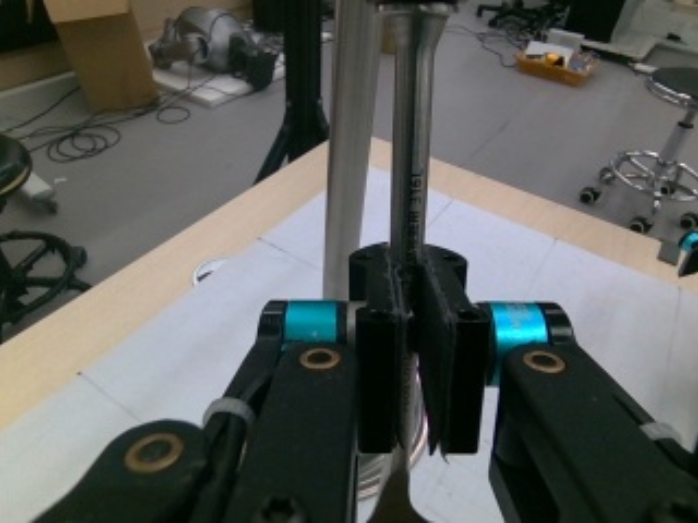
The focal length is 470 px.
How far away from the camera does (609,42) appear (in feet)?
10.141

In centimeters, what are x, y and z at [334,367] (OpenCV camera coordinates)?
(-0.2, 1.5, 6.9)

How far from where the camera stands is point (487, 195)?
23.68 inches

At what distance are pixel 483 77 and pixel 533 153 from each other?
2.843 ft

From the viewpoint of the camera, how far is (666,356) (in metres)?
0.398

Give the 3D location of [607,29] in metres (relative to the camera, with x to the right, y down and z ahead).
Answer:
(1.693, -1.522, 3.037)

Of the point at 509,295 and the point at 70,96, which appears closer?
the point at 509,295

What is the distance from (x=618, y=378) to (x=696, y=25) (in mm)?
4092

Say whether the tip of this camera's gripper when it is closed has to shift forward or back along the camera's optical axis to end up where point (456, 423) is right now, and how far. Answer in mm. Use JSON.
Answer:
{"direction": "back", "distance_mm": 32}

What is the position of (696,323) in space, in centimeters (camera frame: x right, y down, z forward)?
(32.3, 5.8, 43.0)

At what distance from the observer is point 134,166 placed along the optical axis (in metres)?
1.724

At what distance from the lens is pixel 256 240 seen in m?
0.484

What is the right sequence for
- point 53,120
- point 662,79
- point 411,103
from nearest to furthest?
point 411,103 < point 662,79 < point 53,120

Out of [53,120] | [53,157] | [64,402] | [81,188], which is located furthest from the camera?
[53,120]

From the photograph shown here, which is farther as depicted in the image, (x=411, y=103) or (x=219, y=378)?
(x=219, y=378)

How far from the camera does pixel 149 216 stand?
150.8 centimetres

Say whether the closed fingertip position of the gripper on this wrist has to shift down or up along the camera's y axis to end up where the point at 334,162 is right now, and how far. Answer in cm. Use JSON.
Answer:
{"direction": "up", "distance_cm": 5.1}

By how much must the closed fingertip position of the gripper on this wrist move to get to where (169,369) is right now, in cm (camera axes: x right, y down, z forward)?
(-14.9, 7.6, 24.9)

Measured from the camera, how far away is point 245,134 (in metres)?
1.955

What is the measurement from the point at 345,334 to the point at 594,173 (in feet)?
6.998

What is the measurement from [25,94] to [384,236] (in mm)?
2300

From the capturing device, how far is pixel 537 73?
8.854ft

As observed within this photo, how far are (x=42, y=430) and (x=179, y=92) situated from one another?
2099 mm

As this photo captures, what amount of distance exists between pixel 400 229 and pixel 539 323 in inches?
1.51

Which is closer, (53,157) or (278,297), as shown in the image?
(278,297)

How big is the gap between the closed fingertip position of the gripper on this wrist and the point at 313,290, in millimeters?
326

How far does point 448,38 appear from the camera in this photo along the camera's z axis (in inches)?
124.68
